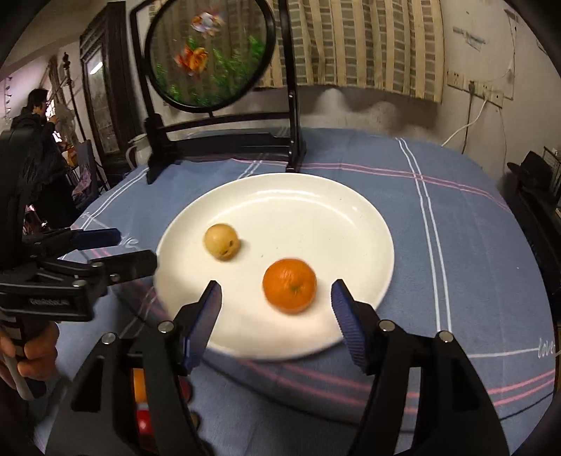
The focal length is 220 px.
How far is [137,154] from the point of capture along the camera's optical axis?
2.745 feet

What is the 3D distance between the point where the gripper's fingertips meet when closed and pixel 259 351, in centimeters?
5.5

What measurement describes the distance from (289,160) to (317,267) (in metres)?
0.205

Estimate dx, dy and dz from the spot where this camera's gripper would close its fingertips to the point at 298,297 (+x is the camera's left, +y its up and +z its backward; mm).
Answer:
(-15, -16, -31)

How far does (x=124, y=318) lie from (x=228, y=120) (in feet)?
1.232

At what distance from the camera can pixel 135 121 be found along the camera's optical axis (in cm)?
116.4

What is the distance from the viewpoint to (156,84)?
13.51 inches

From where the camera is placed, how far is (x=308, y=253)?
0.765 ft

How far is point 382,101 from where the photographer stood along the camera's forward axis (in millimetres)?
755

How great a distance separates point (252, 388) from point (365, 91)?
3.421 feet

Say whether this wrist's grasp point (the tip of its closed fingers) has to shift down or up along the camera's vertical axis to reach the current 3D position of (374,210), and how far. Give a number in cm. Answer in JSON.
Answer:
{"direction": "up", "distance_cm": 5.8}

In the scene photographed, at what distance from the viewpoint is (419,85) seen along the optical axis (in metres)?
0.558

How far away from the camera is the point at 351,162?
364 millimetres

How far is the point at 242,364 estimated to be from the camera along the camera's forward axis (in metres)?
0.153

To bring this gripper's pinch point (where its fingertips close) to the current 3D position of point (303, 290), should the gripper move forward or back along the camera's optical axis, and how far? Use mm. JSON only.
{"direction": "forward", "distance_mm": 34}

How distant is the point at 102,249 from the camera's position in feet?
0.904

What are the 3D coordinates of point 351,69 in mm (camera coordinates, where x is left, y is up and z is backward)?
(-293, 631, -645)

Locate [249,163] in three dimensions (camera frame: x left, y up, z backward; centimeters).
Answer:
(5.9, 13.5, -42.7)

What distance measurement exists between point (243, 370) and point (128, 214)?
36.0 cm

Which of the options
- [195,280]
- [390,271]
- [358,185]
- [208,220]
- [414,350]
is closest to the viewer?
[414,350]

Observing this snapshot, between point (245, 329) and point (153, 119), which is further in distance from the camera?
point (153, 119)

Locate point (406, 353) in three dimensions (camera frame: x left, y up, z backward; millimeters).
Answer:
(-45, -44, -56)

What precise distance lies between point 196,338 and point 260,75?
1.256 feet

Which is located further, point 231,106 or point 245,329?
point 231,106

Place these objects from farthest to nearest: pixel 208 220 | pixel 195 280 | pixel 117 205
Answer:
pixel 117 205 → pixel 208 220 → pixel 195 280

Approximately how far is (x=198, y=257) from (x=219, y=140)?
0.281m

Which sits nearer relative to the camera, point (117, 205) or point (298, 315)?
point (298, 315)
